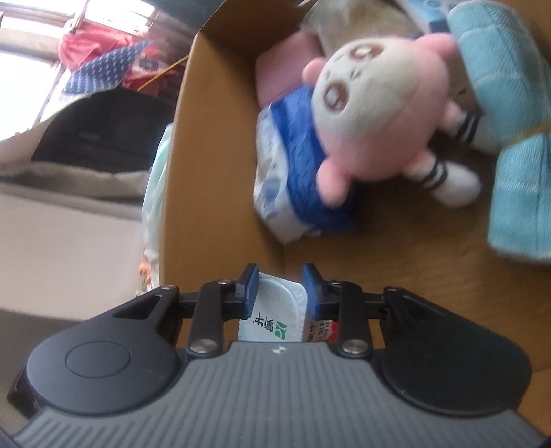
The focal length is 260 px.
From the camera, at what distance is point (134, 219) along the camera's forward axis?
25.84 inches

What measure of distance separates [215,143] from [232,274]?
0.355 feet

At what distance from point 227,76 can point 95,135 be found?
2.280ft

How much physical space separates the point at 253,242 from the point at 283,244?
0.038m

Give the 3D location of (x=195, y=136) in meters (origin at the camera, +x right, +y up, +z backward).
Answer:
(-0.067, 0.060, -0.194)

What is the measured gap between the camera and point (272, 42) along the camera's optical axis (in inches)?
10.31

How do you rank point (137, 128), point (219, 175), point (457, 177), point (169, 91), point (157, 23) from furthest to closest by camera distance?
1. point (169, 91)
2. point (157, 23)
3. point (137, 128)
4. point (219, 175)
5. point (457, 177)

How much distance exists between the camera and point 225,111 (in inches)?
8.74

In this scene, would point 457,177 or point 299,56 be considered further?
point 299,56

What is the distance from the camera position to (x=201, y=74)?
21.4cm

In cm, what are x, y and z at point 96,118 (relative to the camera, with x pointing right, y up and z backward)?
(-61.7, 31.1, -66.5)

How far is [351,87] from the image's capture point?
116mm

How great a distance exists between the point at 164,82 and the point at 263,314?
1.649 m

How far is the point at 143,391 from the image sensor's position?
0.126 feet

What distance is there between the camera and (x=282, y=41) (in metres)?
0.244

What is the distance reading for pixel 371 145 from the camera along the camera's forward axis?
0.404 feet

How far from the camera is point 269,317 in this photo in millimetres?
119

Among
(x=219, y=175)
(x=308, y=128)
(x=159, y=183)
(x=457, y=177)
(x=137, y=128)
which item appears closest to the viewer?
(x=457, y=177)

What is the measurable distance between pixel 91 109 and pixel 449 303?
39.40 inches

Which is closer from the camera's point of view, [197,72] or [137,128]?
[197,72]

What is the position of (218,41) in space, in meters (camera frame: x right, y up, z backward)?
(-0.070, 0.197, -0.246)

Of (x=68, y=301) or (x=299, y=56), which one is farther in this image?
(x=68, y=301)

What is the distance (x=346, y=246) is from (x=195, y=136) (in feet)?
0.493
